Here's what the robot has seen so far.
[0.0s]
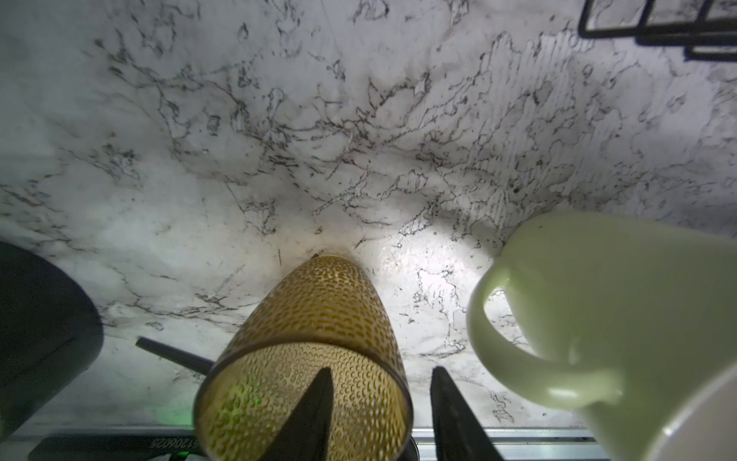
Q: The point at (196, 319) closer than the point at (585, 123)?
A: nope
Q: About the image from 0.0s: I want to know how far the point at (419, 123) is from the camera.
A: 130 millimetres
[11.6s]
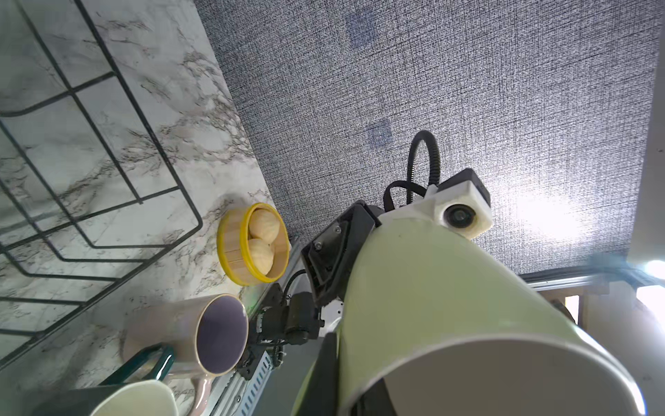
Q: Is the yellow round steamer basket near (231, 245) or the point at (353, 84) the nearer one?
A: the yellow round steamer basket near (231, 245)
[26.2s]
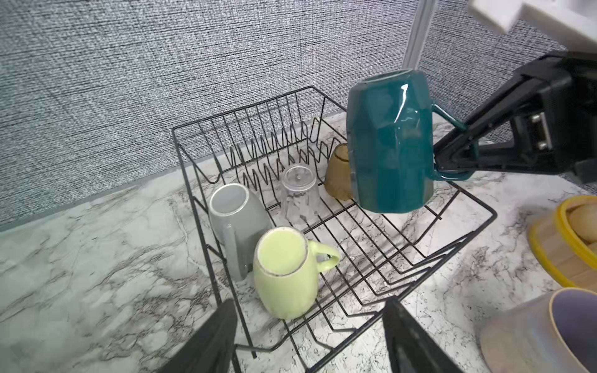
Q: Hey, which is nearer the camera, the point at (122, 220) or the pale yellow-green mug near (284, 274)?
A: the pale yellow-green mug near (284, 274)
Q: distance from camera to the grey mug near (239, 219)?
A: 267 millimetres
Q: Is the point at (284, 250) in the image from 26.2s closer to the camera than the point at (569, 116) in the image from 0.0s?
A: nope
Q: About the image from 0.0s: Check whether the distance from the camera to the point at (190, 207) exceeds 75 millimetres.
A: yep
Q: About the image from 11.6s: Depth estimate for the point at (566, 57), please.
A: 511 millimetres
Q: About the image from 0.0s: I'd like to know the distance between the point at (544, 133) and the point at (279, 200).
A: 144 millimetres
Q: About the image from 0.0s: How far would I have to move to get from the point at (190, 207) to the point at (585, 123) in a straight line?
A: 212 millimetres
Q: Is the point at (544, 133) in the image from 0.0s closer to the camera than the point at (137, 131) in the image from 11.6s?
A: yep
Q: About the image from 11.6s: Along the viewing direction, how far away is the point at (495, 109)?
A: 566 millimetres
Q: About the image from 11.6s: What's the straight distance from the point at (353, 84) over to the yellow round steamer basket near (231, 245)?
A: 463 millimetres
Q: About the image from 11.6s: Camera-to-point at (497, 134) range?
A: 584 millimetres
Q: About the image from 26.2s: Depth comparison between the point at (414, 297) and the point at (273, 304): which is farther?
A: the point at (414, 297)
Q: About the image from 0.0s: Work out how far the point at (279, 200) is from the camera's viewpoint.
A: 138 millimetres
